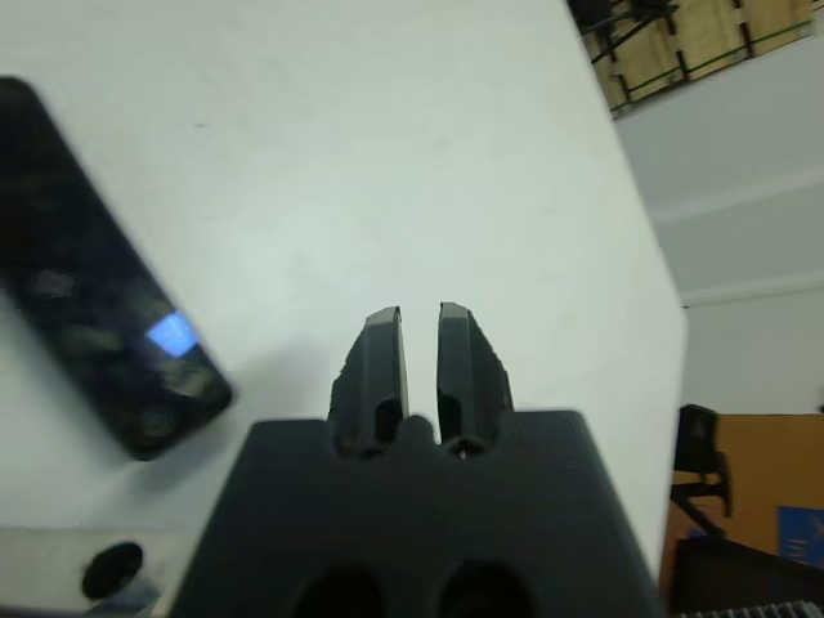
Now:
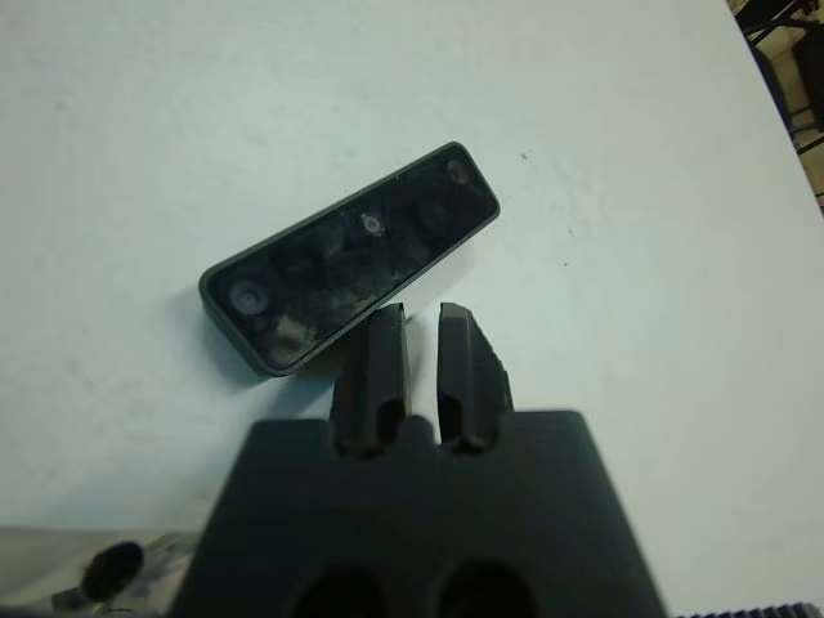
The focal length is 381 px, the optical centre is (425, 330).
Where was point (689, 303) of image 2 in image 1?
[422, 178]
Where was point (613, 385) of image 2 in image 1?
[301, 276]
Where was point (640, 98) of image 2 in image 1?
out of view
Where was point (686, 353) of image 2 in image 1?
[417, 233]
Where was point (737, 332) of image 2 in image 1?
[488, 209]
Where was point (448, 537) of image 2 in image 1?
on the gripper
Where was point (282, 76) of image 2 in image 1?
out of view
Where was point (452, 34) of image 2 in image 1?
out of view
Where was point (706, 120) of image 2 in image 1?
out of view
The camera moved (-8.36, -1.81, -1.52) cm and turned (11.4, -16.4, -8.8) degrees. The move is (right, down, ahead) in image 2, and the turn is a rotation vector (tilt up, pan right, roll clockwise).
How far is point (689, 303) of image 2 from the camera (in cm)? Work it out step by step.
Same point in image 1: (422, 178)
Lens distortion: small
Without the rotation = (422, 178) rotated by (-11.4, 16.4, 8.8) degrees = (549, 265)
Shift in x = 549 − 689 = -140 px
Pixels from centre = 549 − 425 = 124 px
Depth = (focal length × move right − pixels from centre × move ahead) ÷ shift = (381 × (-8.36) − 124 × (-1.52)) ÷ (-140) = (-3185.16 − (-188.48)) ÷ (-140) = -2996.68 ÷ (-140) = 21.4 cm
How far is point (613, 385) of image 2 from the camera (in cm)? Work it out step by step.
Same point in image 1: (301, 276)
Lens distortion: small
Without the rotation = (301, 276) rotated by (-11.4, 16.4, 8.8) degrees = (418, 344)
Shift in x = 418 − 613 = -195 px
Pixels from centre = 418 − 425 = -7 px
Depth = (focal length × move right − pixels from centre × move ahead) ÷ shift = (381 × (-8.36) − (-7) × (-1.52)) ÷ (-195) = (-3185.16 − 10.64) ÷ (-195) = -3195.8 ÷ (-195) = 16.4 cm
